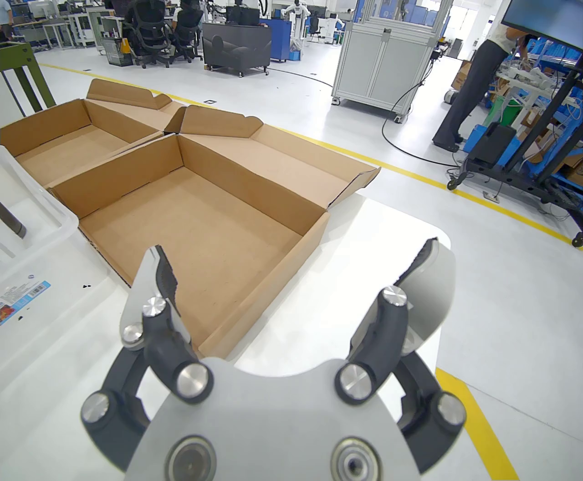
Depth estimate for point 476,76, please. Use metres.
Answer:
Approx. 1.730 m.
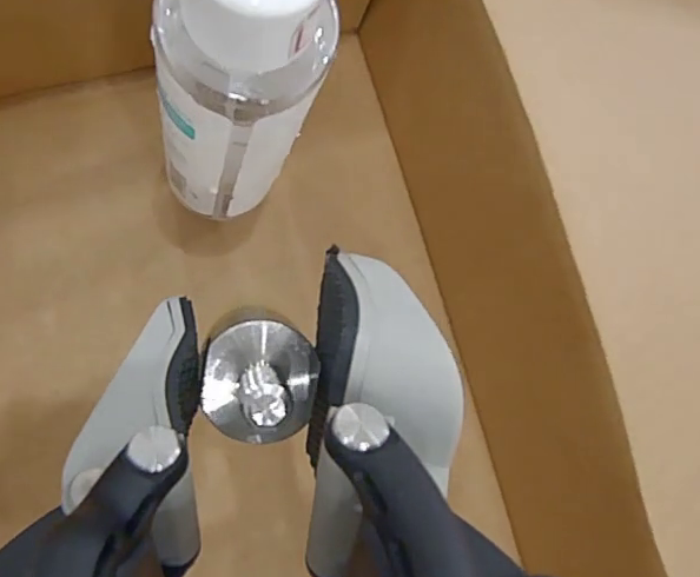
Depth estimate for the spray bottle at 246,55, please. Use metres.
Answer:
Approx. 0.107 m.
